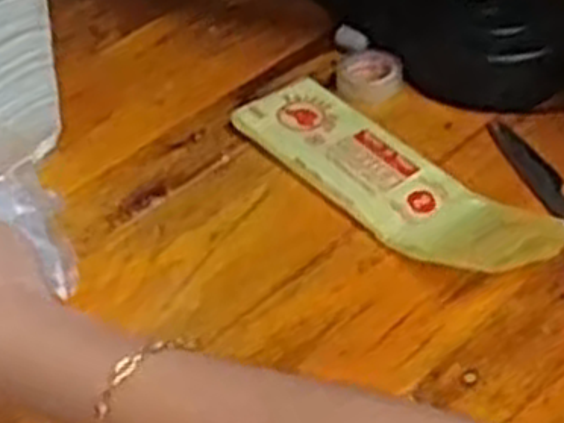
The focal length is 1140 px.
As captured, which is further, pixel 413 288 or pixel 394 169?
pixel 394 169

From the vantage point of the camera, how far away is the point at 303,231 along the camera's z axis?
56.2cm

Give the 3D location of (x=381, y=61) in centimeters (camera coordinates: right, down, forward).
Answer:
(5.7, -8.5, 64.9)

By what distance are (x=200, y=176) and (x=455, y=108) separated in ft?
0.481

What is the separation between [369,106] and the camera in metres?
0.637

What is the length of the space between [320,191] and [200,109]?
0.318ft

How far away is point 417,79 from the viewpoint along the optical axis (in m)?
0.650

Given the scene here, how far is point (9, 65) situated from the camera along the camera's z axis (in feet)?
1.875

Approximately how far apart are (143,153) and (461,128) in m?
0.171

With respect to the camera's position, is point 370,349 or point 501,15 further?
point 501,15

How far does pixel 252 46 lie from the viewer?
674 millimetres

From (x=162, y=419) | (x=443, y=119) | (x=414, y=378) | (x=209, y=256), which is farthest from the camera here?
(x=443, y=119)

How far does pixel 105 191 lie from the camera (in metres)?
0.593

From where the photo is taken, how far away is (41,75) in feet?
1.919

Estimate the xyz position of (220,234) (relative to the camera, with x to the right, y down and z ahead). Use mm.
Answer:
(-30, 11, 564)

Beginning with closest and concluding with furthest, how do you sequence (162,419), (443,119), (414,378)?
(162,419), (414,378), (443,119)

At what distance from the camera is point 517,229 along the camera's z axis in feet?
1.758

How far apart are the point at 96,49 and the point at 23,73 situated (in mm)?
111

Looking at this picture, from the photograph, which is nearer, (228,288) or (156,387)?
(156,387)

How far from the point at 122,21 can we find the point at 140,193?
15.4 centimetres

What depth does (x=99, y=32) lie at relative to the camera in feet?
2.289

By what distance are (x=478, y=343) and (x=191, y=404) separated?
0.198m

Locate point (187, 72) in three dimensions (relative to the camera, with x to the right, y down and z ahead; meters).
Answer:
(-0.054, -0.080, 0.666)
